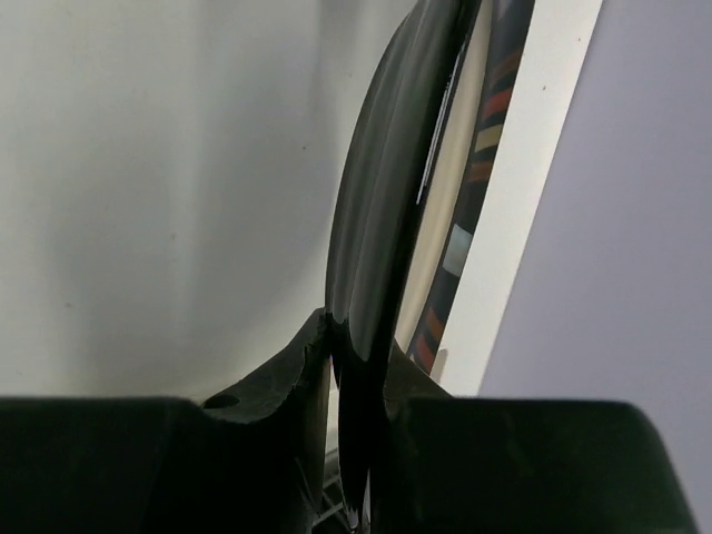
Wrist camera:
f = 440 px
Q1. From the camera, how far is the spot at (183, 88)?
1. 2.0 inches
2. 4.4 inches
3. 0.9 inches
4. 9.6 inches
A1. 4

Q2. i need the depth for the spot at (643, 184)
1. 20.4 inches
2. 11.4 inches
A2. 1

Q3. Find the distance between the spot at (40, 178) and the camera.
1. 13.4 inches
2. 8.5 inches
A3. 2

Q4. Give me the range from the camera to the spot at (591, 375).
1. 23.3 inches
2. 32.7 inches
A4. 1

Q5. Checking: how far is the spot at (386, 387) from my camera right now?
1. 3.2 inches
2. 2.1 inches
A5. 1

